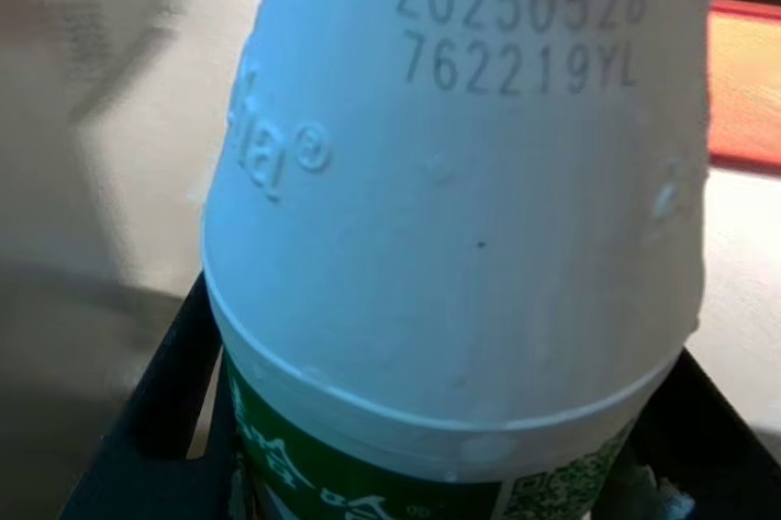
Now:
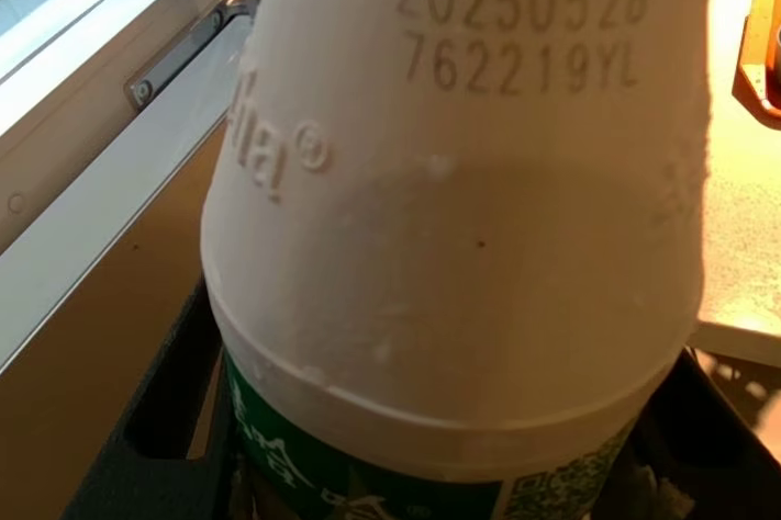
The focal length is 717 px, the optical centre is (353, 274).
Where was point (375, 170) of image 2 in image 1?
moved
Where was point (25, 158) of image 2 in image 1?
out of view
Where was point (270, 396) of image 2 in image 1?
on the gripper
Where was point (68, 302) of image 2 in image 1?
out of view
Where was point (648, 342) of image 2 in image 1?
on the gripper
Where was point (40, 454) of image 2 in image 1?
out of view
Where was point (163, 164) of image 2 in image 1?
out of view
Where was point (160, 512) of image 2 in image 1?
on the gripper
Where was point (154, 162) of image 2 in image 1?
out of view
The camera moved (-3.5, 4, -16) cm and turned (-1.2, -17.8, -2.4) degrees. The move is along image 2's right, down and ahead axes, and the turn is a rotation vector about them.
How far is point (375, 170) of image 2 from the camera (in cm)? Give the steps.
Match in image 1: it moved, so can't triangulate
Depth ≈ 6.1 cm
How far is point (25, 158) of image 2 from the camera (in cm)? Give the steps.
Match in image 1: out of view, so can't triangulate
Depth ≈ 36.2 cm
